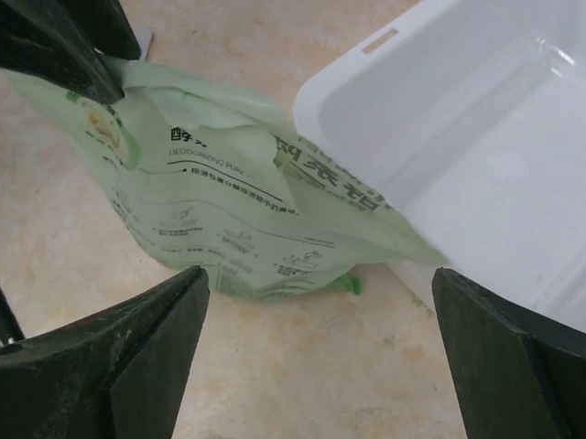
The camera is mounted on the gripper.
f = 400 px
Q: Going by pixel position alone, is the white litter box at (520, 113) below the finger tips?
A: no
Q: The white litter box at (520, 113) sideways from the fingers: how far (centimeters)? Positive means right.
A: 22.9
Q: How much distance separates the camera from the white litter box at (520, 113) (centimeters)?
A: 47.3
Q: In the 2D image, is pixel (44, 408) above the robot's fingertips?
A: no
